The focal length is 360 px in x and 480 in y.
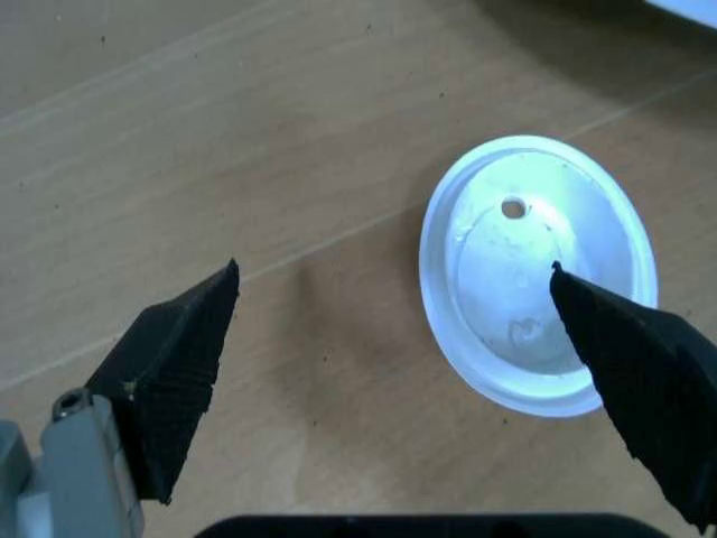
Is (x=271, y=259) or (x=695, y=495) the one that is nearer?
(x=695, y=495)

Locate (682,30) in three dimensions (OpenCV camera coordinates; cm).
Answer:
(18.5, -10.2, 20.0)

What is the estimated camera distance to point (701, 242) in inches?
6.69

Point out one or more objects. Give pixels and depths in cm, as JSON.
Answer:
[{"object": "floor", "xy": [224, 146], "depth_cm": 22.4}, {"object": "small white disc", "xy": [531, 275], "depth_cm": 17.0}]

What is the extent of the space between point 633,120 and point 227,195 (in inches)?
8.97

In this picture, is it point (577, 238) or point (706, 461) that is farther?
point (577, 238)

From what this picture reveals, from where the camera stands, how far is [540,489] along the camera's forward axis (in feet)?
0.504

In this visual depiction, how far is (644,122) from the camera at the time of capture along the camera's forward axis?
18.9 centimetres

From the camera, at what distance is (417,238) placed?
19.1cm

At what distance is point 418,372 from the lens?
0.569ft

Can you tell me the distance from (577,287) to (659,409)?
0.034 metres

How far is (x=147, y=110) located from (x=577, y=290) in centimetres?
26.0

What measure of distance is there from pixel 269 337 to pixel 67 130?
192mm

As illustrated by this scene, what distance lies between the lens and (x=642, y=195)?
0.180 metres

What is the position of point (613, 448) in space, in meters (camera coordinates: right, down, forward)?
(0.112, 0.057, 0.153)

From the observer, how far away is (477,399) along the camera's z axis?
0.166 m

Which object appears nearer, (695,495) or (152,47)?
(695,495)

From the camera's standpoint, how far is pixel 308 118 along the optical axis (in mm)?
220
